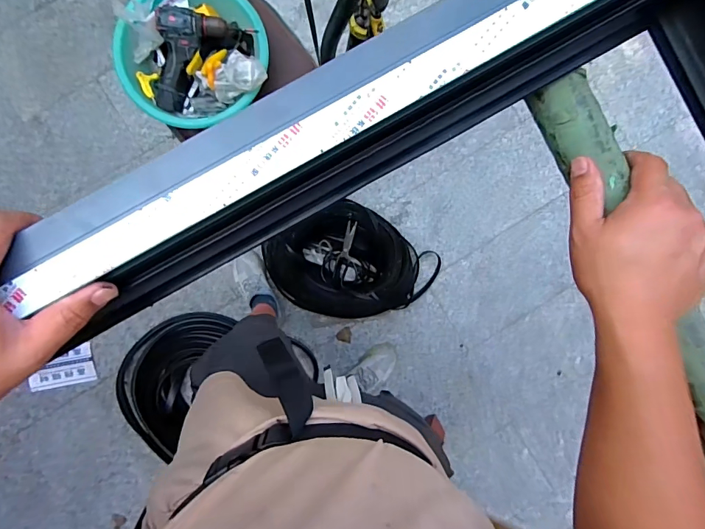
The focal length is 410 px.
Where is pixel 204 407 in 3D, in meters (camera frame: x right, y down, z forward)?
(-0.176, 0.170, 0.490)

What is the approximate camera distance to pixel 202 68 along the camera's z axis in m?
0.829

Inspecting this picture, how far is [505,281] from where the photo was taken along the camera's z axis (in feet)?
4.750

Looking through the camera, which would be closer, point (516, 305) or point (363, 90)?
point (363, 90)

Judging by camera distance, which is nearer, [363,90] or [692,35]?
[363,90]

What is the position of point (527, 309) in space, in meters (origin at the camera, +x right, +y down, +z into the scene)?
(0.615, 0.157, 1.447)

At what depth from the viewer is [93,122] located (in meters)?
1.381

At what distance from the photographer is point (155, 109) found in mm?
896

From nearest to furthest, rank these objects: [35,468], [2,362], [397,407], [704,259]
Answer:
[2,362] → [704,259] → [397,407] → [35,468]

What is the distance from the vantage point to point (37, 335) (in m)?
0.266

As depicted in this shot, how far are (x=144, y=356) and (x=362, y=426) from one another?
1178 mm

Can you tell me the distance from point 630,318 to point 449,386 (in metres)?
1.180

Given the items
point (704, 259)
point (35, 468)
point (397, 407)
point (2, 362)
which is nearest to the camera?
point (2, 362)

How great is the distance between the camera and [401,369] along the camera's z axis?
142.9 cm

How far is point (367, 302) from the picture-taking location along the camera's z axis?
51.06 inches

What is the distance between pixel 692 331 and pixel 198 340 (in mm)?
1329

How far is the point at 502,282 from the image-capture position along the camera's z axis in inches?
57.02

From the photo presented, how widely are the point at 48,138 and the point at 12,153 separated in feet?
0.426

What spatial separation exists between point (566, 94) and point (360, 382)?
44.20 inches

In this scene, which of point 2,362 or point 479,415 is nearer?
point 2,362

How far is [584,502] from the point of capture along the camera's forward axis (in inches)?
13.77

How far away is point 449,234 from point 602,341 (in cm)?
112.0

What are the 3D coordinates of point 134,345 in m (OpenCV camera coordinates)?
(-0.726, 0.269, 1.375)
